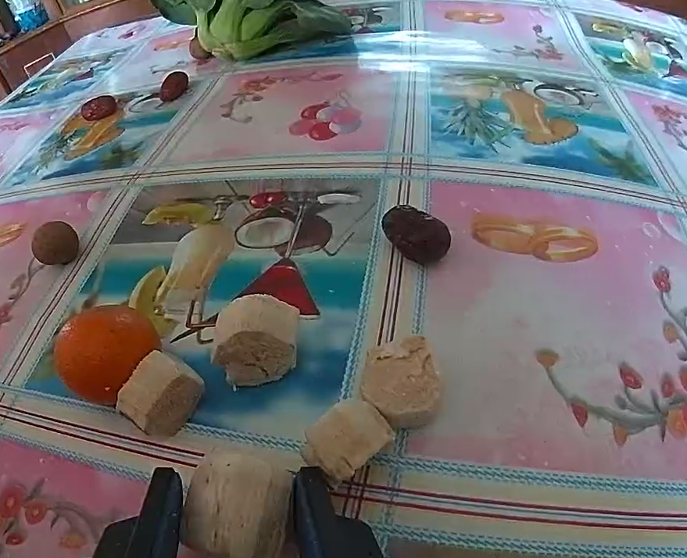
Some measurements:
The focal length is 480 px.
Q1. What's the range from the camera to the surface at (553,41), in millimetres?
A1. 342

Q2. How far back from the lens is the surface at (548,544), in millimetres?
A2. 105

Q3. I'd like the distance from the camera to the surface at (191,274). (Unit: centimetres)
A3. 18.6

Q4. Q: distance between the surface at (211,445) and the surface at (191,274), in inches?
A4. 3.0

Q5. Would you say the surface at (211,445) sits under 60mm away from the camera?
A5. nope

